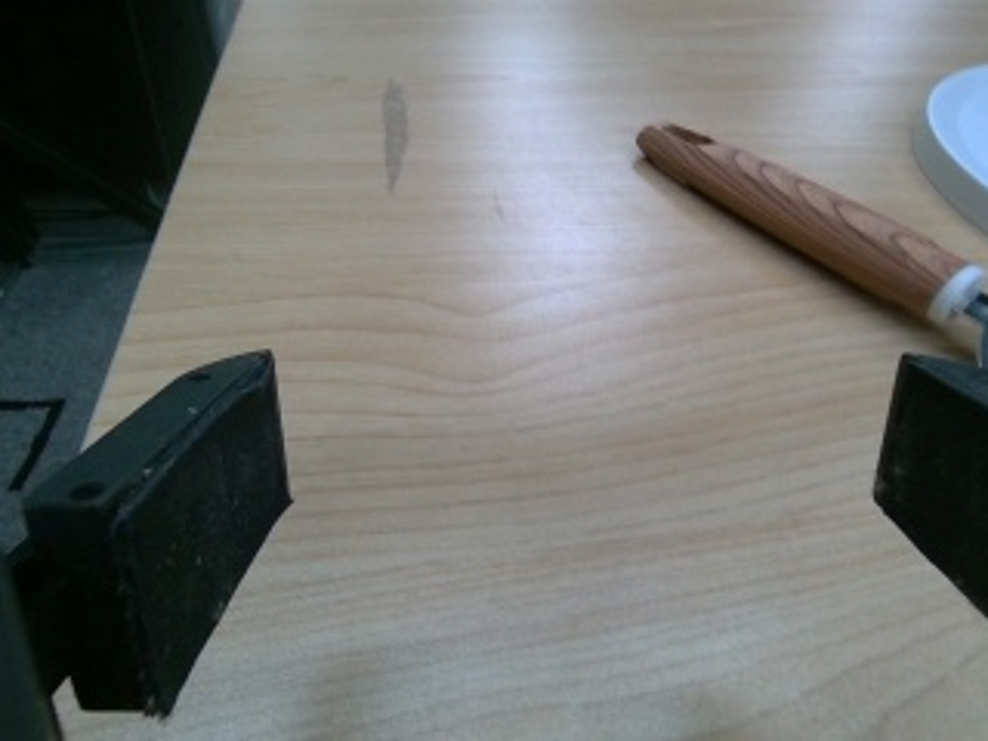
(1) how long is the thing, the handle
(Unit: m) Round it. Leave out the unit.
Solution: 0.12
(2) the handle, width
(Unit: m) Round it. Leave out the unit.
Solution: 0.02
(3) How far is the handle from me, looking through this camera? (Unit: m) Round it. Leave out the unit.
Solution: 0.19
